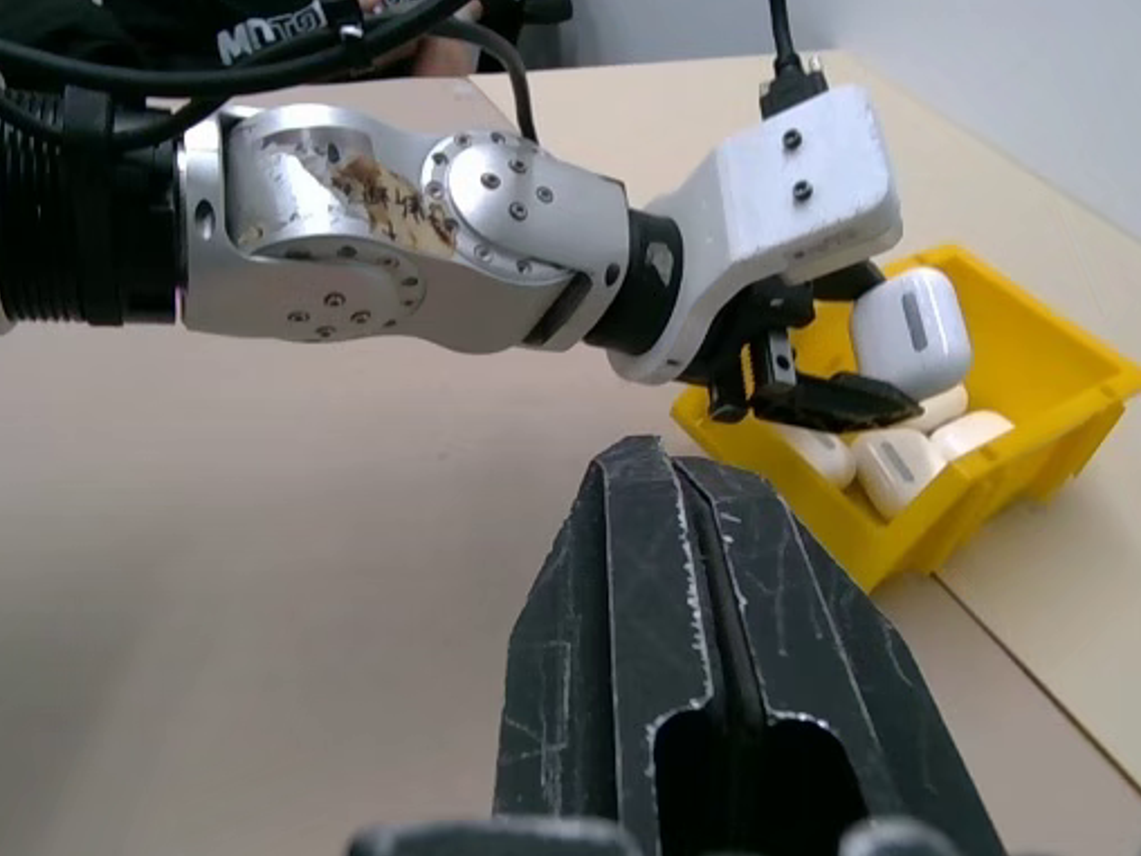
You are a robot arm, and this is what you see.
- the white earbud seen at (x=908, y=324) grip opening (m): 0.038
- the white earbud seen at (x=908, y=324) depth (from camera) (m): 0.325
